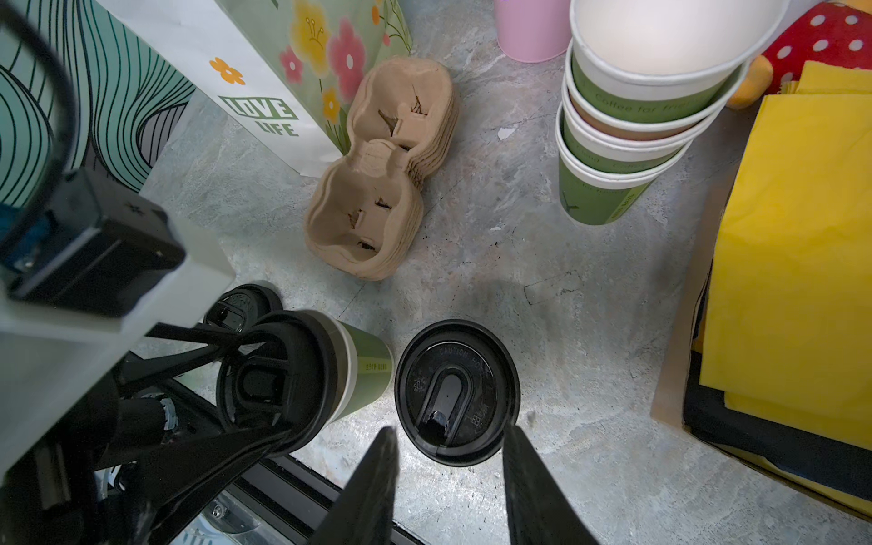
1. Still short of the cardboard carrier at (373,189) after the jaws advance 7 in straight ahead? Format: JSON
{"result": true}
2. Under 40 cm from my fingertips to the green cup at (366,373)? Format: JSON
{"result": true}
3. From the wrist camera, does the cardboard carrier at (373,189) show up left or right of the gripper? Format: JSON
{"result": "left"}
